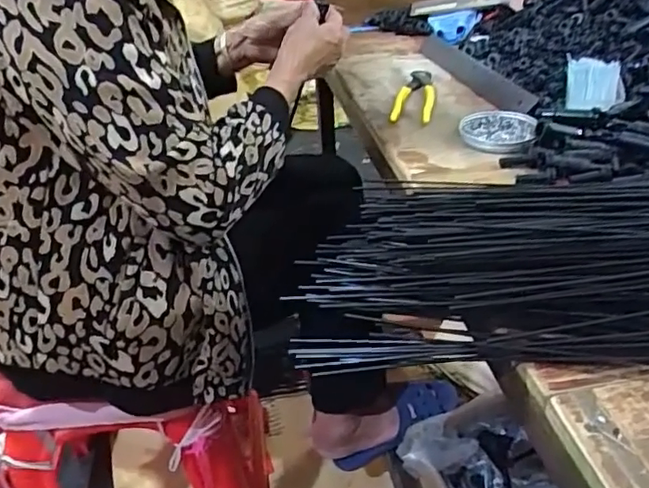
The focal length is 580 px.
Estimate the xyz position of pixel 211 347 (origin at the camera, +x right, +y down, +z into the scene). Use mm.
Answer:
(-140, 128, 721)

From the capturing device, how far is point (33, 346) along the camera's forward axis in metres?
0.66

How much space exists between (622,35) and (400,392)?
0.65 meters

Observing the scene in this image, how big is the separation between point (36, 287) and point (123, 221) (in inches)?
4.65

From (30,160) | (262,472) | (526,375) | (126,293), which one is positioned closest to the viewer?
(526,375)

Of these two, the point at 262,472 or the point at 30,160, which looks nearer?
the point at 30,160

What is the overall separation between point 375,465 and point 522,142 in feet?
2.34

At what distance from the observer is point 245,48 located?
2.823 feet

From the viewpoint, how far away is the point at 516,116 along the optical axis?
2.256ft

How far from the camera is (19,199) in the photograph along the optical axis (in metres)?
0.59

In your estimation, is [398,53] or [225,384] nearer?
[225,384]

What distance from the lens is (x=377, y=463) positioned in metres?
1.10

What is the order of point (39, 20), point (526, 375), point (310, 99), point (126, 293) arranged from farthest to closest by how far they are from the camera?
point (310, 99), point (126, 293), point (39, 20), point (526, 375)

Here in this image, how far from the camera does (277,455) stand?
1180 mm

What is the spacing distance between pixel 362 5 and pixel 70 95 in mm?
736

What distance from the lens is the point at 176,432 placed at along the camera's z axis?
0.82m

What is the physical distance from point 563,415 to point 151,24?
0.49 metres

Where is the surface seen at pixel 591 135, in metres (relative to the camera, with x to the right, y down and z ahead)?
(0.284, -0.115, 0.619)

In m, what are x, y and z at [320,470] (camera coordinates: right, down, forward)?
(-0.008, 0.434, 1.113)

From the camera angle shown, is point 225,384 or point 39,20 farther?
point 225,384

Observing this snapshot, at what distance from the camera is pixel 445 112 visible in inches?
29.78

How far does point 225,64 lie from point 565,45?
49.6cm

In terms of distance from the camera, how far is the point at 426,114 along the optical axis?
0.71 metres
